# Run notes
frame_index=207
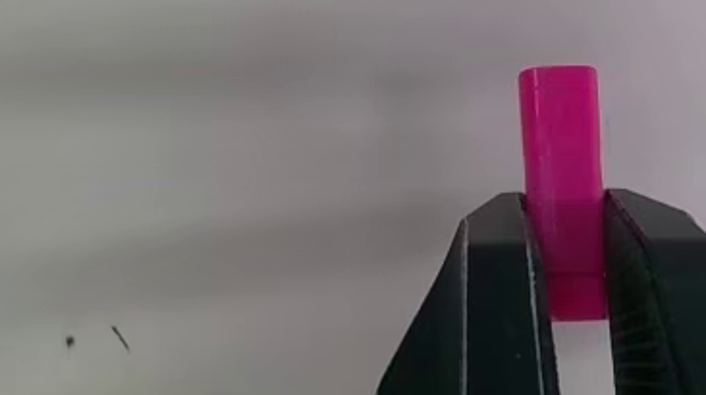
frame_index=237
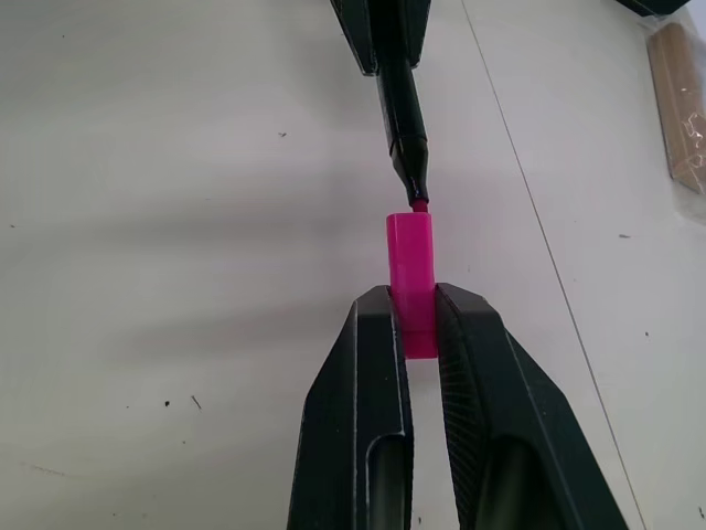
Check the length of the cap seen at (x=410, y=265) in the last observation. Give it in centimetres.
3.3
